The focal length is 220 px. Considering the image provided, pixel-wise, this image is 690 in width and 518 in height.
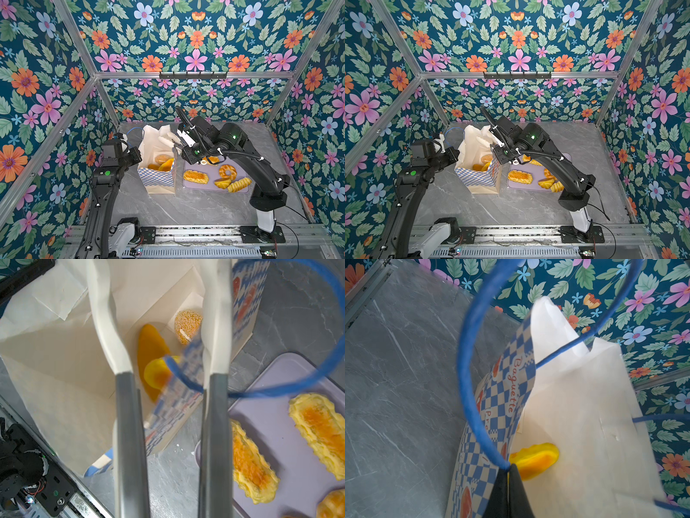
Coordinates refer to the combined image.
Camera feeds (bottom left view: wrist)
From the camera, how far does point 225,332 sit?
0.250ft

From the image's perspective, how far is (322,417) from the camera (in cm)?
35.3

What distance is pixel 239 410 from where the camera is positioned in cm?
41.5

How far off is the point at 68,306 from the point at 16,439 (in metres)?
0.36

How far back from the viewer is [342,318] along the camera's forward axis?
0.42 metres

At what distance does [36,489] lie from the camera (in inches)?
17.11

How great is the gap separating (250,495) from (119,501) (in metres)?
0.35

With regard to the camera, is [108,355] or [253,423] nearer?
[108,355]

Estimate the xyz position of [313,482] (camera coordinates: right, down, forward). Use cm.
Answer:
(24.5, 15.5, 37.4)

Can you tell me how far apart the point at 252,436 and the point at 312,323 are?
0.764 ft

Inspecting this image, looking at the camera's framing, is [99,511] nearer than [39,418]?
No

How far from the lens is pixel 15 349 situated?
20.4 centimetres

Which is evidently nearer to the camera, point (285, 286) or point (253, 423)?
point (253, 423)

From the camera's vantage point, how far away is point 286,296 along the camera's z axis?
17.51 inches

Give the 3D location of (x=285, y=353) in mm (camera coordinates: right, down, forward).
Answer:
(212, -60, 421)

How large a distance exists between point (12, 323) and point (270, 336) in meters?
0.41

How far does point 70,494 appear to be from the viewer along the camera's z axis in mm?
428

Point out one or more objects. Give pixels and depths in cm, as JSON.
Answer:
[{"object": "sesame bun", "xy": [188, 323], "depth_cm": 38.6}]
